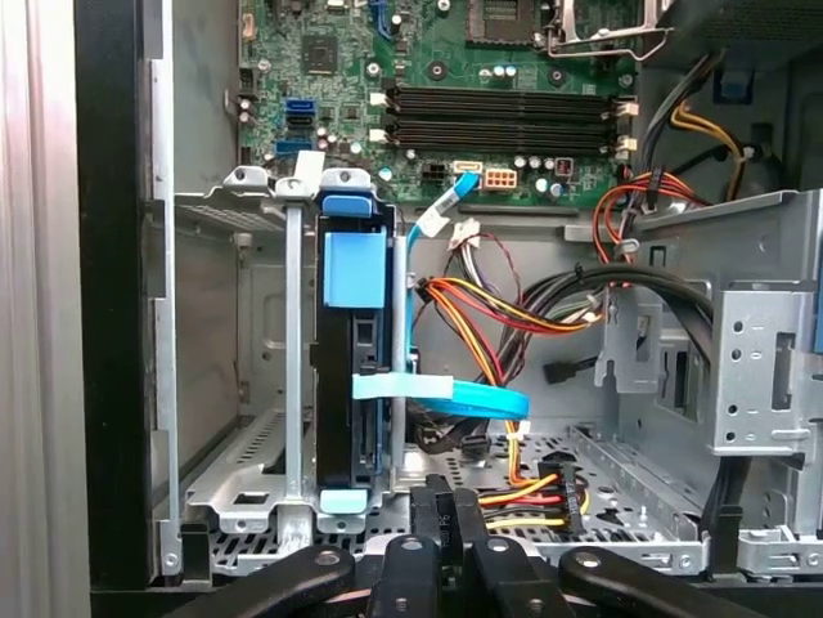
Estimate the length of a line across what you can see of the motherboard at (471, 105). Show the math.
Actual span ~ 23.1 cm
Edges: (238, 105), (630, 105)
Apparent span = 630 - 238 = 392 px
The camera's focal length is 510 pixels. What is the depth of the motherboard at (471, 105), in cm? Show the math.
Depth = focal length * actual span / apparent span = 510 * 23.1 / 392 = 30.1 cm
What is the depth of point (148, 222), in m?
0.163
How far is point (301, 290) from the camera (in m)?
0.185
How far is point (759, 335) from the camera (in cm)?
18.1
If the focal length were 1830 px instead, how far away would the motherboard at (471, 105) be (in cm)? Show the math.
Depth = focal length * actual span / apparent span = 1830 * 23.1 / 392 = 107.8 cm
